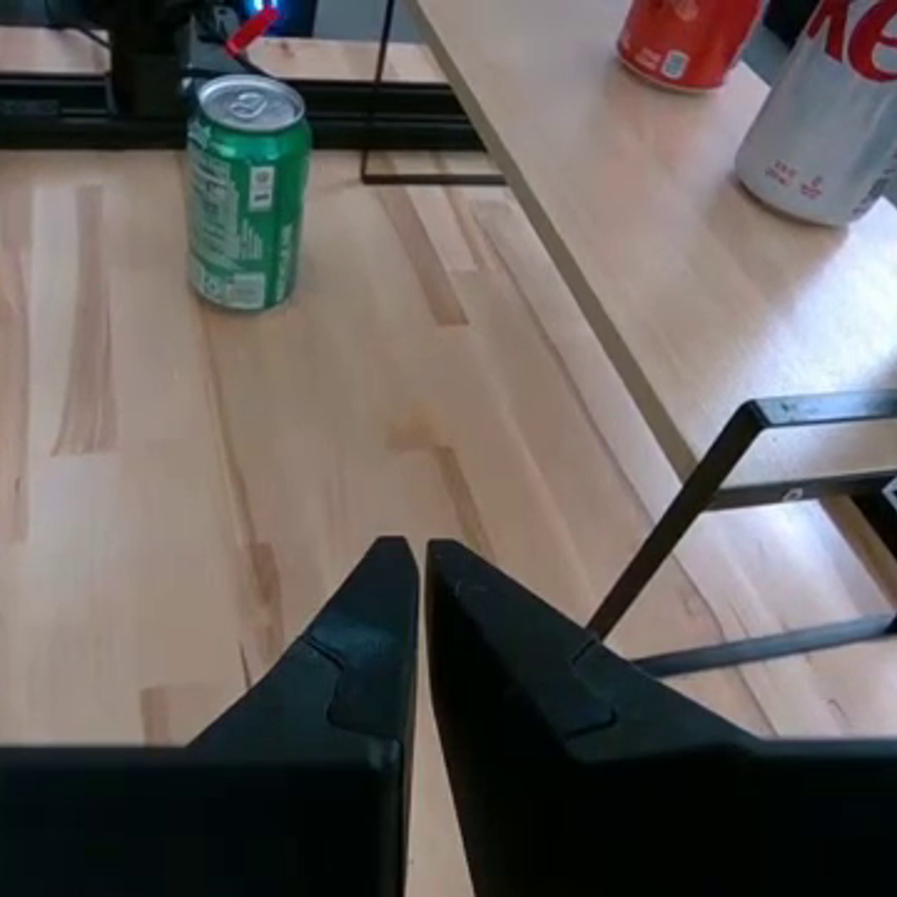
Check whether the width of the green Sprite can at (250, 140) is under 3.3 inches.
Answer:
yes
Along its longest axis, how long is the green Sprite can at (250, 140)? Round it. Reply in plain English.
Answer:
The maximum extent of the green Sprite can at (250, 140) is roughly 5 inches.
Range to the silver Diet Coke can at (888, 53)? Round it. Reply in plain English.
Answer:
The image puts the silver Diet Coke can at (888, 53) at a depth of 12 inches.
